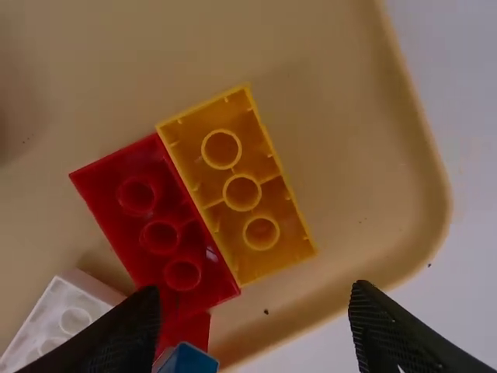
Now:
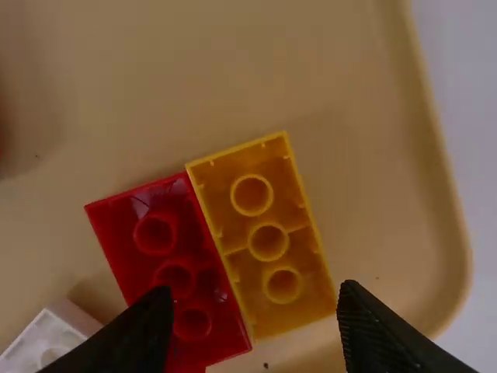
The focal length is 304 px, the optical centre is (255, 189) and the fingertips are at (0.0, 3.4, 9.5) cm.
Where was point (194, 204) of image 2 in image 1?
[168, 163]
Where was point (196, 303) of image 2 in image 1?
[183, 256]
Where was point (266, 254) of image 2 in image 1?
[242, 204]
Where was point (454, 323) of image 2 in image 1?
[439, 257]
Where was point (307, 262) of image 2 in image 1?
[281, 209]
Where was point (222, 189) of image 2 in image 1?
[195, 146]
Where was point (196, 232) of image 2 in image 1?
[175, 190]
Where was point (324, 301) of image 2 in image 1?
[302, 245]
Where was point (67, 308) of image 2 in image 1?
[77, 276]
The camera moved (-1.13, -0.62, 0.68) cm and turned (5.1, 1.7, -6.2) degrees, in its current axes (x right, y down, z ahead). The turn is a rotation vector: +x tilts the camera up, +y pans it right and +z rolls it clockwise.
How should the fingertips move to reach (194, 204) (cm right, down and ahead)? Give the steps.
Match in image 1: (168, 163)
Lens distortion: small
Corrected for the turn = (168, 163) rotated by (-5.1, -1.7, 6.2) degrees = (161, 180)
Disparity in x = 161 - 194 = -33 px
Pixels from centre = 161 - 255 = -94 px
Depth = (focal length * move right - pixels from centre * move ahead) / disparity = (304 * (-1.13) - (-94) * 0.68) / (-33) = (-343.52 - (-63.92)) / (-33) = -279.6 / (-33) = 8.5 cm
Right of the camera = (x - centre x) * depth / focal length = (194 - 255) * 8.5 / 304 = -1.7 cm
Down from the camera = (y - centre y) * depth / focal length = (204 - 189) * 8.5 / 304 = 0.4 cm
From the fingertips = (right, down, depth) - fingertips = (-1.7, 0.4, 8.5) - (0.0, 3.4, 9.5) = (-1.7, -3.0, -1.0) cm
If I closed now, would that point be between the fingertips? no
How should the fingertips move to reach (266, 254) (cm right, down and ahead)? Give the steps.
Match in image 1: (242, 204)
Lens distortion: small
Corrected for the turn = (242, 204) rotated by (-5.1, -1.7, 6.2) degrees = (230, 229)
Disparity in x = 230 - 266 = -36 px
Pixels from centre = 230 - 255 = -25 px
Depth = (focal length * move right - pixels from centre * move ahead) / disparity = (304 * (-1.13) - (-25) * 0.68) / (-36) = (-343.52 - (-17)) / (-36) = -326.52 / (-36) = 9.1 cm
Right of the camera = (x - centre x) * depth / focal length = (266 - 255) * 9.1 / 304 = 0.3 cm
Down from the camera = (y - centre y) * depth / focal length = (254 - 189) * 9.1 / 304 = 1.9 cm
From the fingertips = (right, down, depth) - fingertips = (0.3, 1.9, 9.1) - (0.0, 3.4, 9.5) = (0.3, -1.5, -0.4) cm
If I closed now, would that point be between the fingertips? maybe
